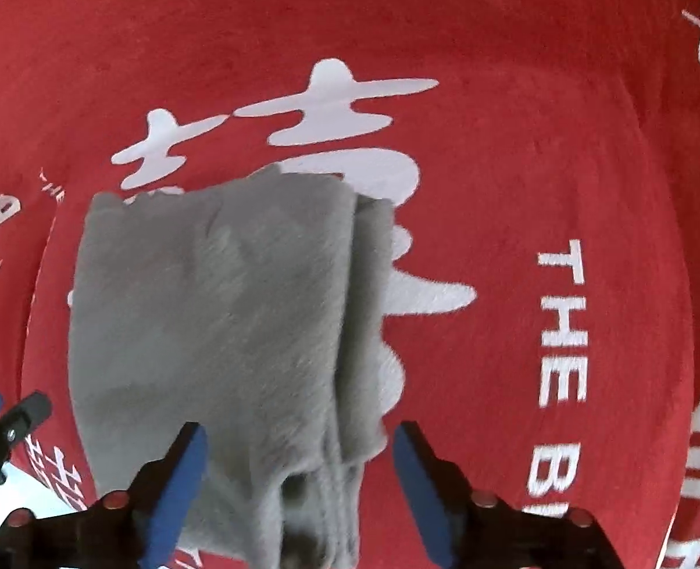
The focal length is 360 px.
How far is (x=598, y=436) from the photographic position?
169 mm

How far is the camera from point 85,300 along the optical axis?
208 millimetres

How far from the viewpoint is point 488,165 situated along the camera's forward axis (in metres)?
0.236

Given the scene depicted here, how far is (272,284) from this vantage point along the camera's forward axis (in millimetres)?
186

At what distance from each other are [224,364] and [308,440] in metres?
0.060

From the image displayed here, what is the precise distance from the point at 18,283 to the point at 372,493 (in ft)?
2.050

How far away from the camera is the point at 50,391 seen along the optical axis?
301 mm

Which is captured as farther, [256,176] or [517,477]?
[256,176]

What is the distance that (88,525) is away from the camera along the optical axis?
0.050m

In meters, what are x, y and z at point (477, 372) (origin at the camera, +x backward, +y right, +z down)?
(-0.198, 0.077, 0.049)

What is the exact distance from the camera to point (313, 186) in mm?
213

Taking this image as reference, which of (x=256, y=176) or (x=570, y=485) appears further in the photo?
(x=256, y=176)

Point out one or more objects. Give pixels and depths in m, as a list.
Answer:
- red cloth (511, 186): 0.227 m
- grey garment (227, 314): 0.182 m

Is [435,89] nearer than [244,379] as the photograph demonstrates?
No

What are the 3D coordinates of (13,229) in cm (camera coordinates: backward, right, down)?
(-46.2, -64.0, -14.3)

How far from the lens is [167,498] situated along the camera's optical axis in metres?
0.069

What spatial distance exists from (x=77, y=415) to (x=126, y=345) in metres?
0.073

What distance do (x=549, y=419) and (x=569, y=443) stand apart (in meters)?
0.022
